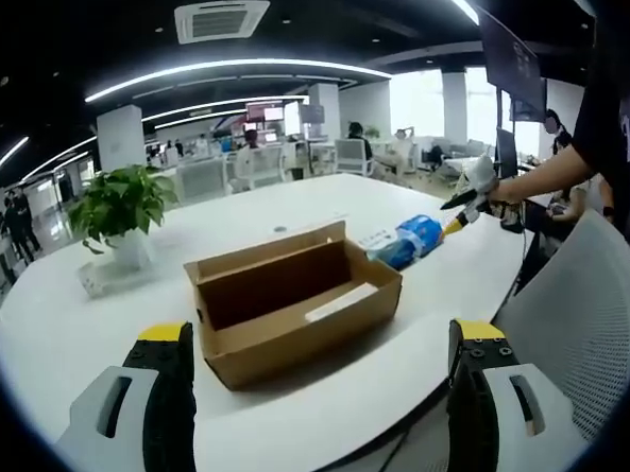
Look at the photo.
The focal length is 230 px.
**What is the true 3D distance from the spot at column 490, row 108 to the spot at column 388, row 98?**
2.94 m

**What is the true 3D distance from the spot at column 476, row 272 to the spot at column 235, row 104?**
7.34 m

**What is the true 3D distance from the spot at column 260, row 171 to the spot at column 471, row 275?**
2.56 m

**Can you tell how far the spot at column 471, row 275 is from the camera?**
0.42 m

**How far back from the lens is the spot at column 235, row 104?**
5.78 m

